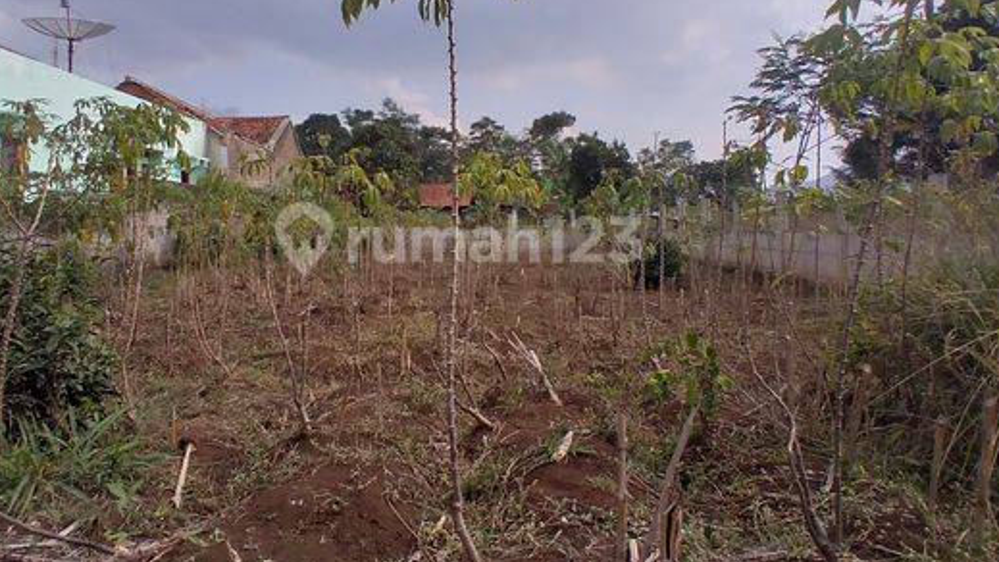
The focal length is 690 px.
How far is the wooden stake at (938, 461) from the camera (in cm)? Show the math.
Endpoints: (942, 416), (932, 505)
True span ≈ 29.0 cm
Span in pixels = √((942 − 932)² + (505 − 416)²) = 90 px
Depth = focal length × true span ÷ span in pixels = 690 × 29.0 ÷ 90 = 222.3 cm
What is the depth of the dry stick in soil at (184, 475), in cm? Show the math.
Endpoints: (190, 441), (175, 508)
True span ≈ 24.8 cm
Span in pixels = √((190 − 175)² + (508 − 441)²) = 69 px
Depth = focal length × true span ÷ span in pixels = 690 × 24.8 ÷ 69 = 248.0 cm
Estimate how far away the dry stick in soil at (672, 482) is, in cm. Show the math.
Endpoints: (691, 404), (664, 561)
True span ≈ 38.2 cm
Span in pixels = √((691 − 664)² + (561 − 404)²) = 159 px
Depth = focal length × true span ÷ span in pixels = 690 × 38.2 ÷ 159 = 165.8 cm
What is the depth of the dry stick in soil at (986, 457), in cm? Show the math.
Endpoints: (992, 394), (983, 518)
True span ≈ 35.3 cm
Span in pixels = √((992 − 983)² + (518 − 394)²) = 124 px
Depth = focal length × true span ÷ span in pixels = 690 × 35.3 ÷ 124 = 196.4 cm
